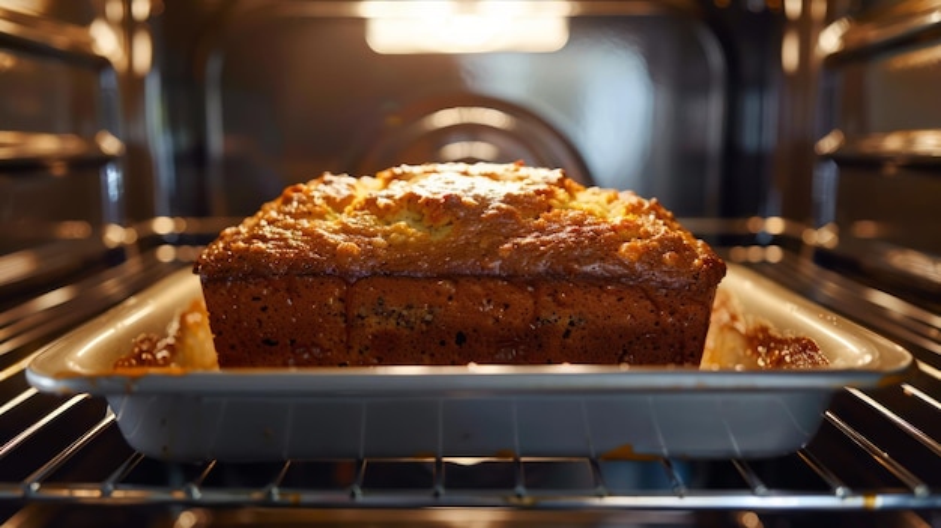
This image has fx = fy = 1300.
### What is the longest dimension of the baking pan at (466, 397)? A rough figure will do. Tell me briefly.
I'd guess 34 cm.

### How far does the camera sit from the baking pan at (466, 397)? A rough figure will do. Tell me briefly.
Roughly 51 cm from the viewpoint.

